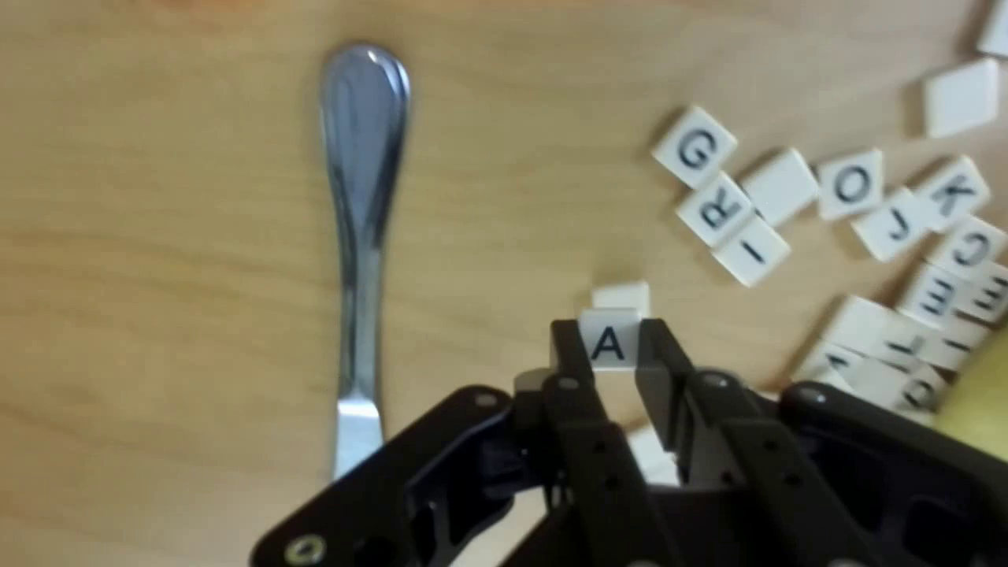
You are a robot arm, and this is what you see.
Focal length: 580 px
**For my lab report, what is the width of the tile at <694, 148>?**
1.9 cm.

